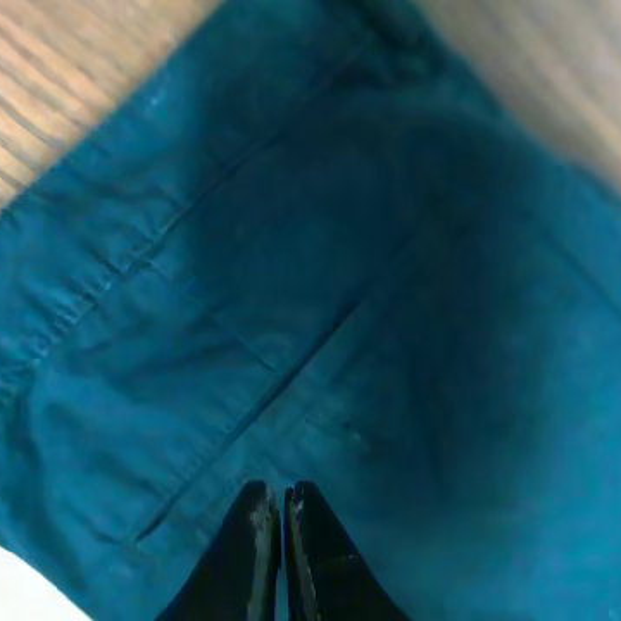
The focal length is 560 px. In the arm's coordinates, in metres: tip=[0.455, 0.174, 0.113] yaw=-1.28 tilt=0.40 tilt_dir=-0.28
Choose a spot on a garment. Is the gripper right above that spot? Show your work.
Garment: at (309, 287)
Spot straight below the gripper: (211, 367)
Offset right in the image ~ 0.036 m
Offset up in the image ~ 0.028 m
Image right, in the arm's axes = (cos(yaw), sin(yaw)) = (cos(-1.28), sin(-1.28)) = (0.287, -0.958)
Image up, in the arm's axes = (-sin(yaw), cos(yaw)) = (0.958, 0.287)
Move = offset right * image right + offset up * image up = 0.036 * (0.287, -0.958) + 0.028 * (0.958, 0.287) = (0.037, -0.026) m
New position = tip + move = (0.455, 0.174) + (0.037, -0.026) = (0.492, 0.148) m
Length of the move = sqrt(0.037**2 + (-0.026)**2) = 0.045 m
Lined up (within 0.02 m)? 0.045 >= 0.02, so no
